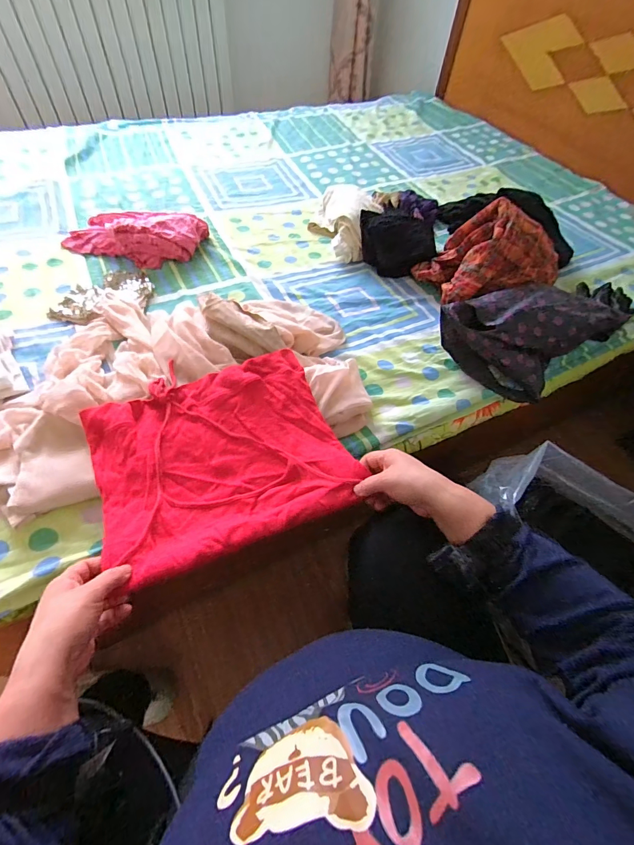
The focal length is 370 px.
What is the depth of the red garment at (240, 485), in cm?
54.8
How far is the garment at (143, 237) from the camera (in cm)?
87.8
